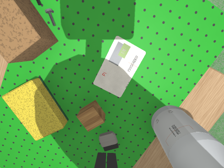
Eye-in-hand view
how much left or right till im lined up with the bottle
[millimetres] -> right by 94
How far forward is the sponge at (36,108), measured from the fingertips along where the gripper points in millimetres? Leave out the unit. -> 122
Relative to the gripper, how far over to the left or right is the box at (9,23) in millimetres? -> left by 112
